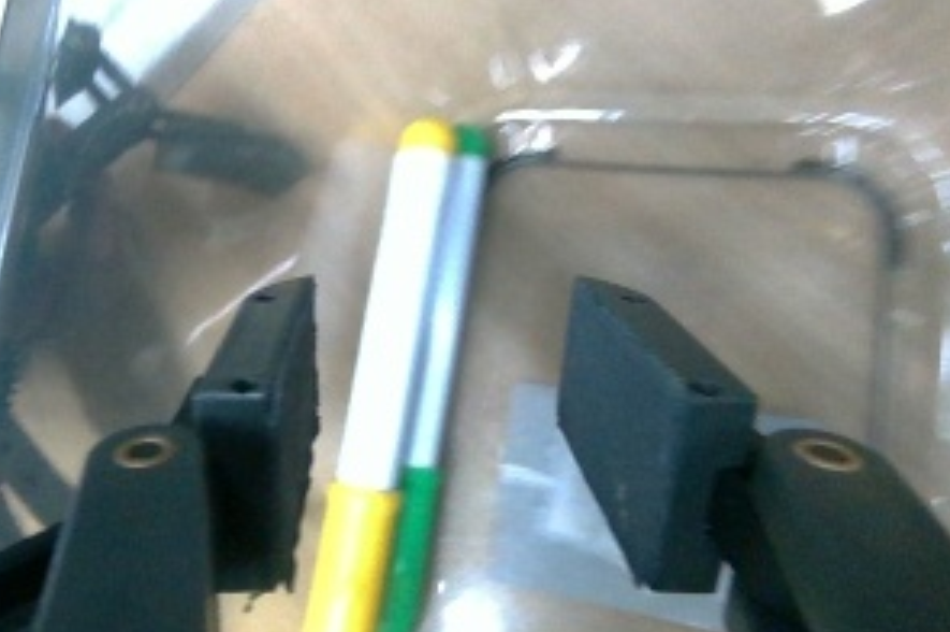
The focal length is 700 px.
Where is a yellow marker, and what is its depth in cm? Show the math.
Location: (362, 498)
Endpoints: (352, 400), (413, 412)
Apparent size = √((413 − 352)² + (412 − 400)²) = 62 px
Physical size ≈ 1.4 cm
Depth = focal length × physical size / apparent size = 700 × 1.4 / 62 = 15.8 cm
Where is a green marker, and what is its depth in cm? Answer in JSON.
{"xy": [455, 237], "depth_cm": 17.6}
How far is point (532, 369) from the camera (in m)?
0.19
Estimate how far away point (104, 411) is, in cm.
23.0
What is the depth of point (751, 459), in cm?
7.3
